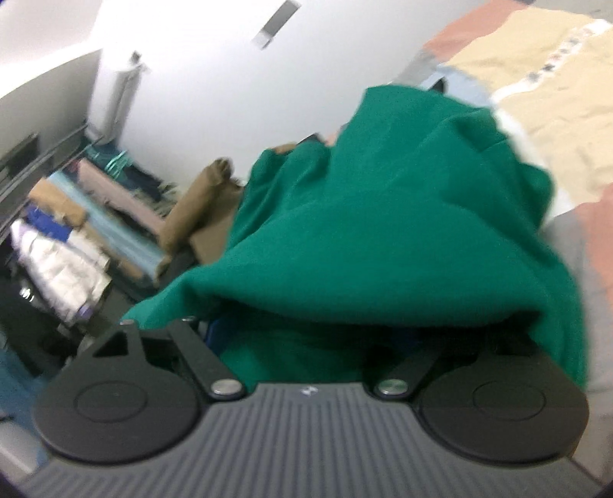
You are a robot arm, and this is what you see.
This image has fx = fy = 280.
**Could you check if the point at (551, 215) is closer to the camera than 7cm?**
no

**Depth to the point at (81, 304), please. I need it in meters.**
Looks like 1.016m.

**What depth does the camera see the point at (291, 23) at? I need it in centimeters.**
Depth: 128.7cm.

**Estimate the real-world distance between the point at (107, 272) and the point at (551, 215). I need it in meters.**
My estimate is 1.692m.

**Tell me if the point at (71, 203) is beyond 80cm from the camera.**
yes

